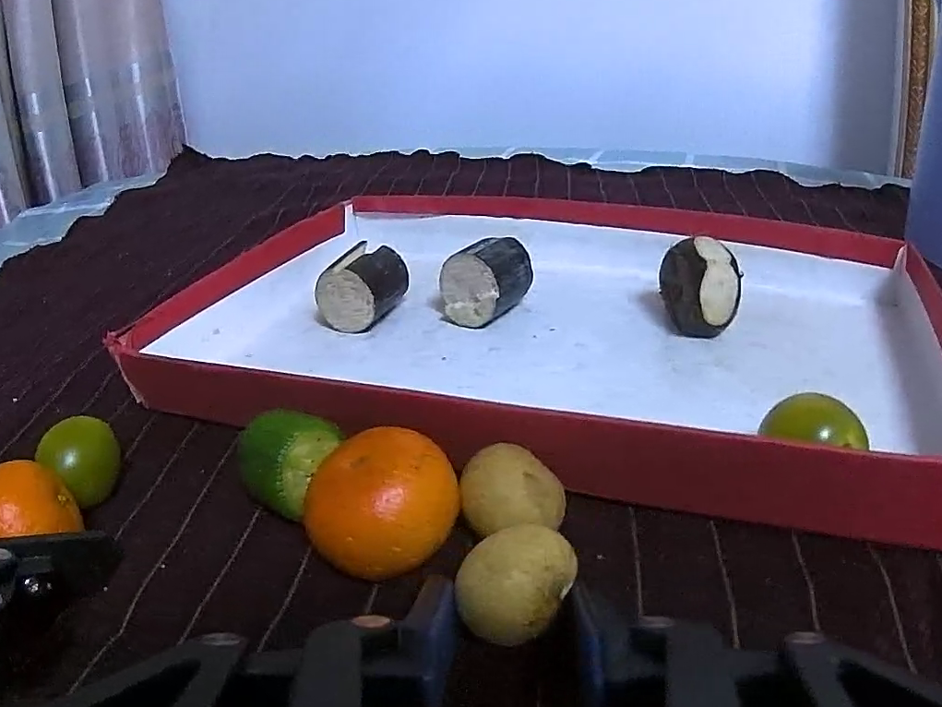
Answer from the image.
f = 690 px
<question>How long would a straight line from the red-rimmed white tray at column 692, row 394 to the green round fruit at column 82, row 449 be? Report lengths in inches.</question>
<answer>8.6 inches</answer>
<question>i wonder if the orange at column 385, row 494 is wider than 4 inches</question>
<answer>No</answer>
